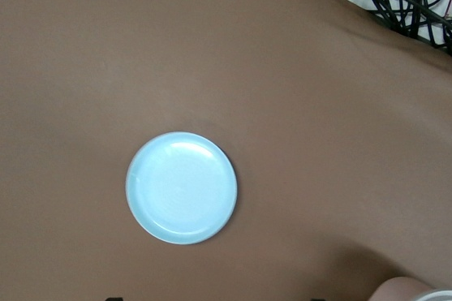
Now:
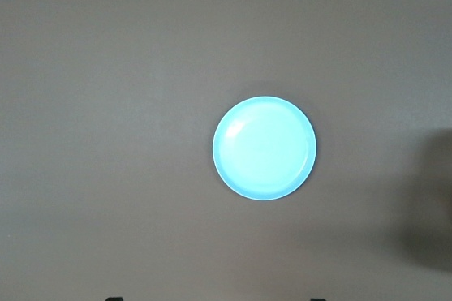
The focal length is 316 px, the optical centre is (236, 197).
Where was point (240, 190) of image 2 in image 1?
[144, 218]
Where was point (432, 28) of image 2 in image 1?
[388, 146]
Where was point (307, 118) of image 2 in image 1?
[239, 176]
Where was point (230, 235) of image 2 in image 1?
[117, 259]
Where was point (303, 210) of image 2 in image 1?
[199, 265]
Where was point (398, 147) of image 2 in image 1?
[313, 243]
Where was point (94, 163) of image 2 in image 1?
[10, 125]
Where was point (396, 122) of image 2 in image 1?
[321, 219]
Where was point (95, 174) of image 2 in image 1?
[6, 137]
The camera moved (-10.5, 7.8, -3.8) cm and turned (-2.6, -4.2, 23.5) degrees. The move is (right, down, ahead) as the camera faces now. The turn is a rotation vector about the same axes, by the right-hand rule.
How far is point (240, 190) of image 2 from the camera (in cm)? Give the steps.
Match in image 1: (144, 218)
Lens distortion: small
Corrected for the turn = (144, 218) rotated by (2.6, 4.2, -23.5) degrees = (181, 233)
Shift in x = 181 - 240 = -59 px
Pixels from centre = 181 - 236 = -55 px
Depth = (focal length × move right - pixels from centre × move ahead) / shift = (316 × (-10.5) - (-55) × (-3.8)) / (-59) = (-3318 - 209) / (-59) = -3527 / (-59) = 59.8 cm
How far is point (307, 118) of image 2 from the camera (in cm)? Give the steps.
Match in image 1: (239, 176)
Lens distortion: small
Corrected for the turn = (239, 176) rotated by (2.6, 4.2, -23.5) degrees = (250, 158)
Shift in x = 250 - 307 = -57 px
Pixels from centre = 250 - 236 = 14 px
Depth = (focal length × move right - pixels from centre × move ahead) / shift = (316 × (-10.5) - 14 × (-3.8)) / (-57) = (-3318 - (-53.2)) / (-57) = -3264.8 / (-57) = 57.3 cm
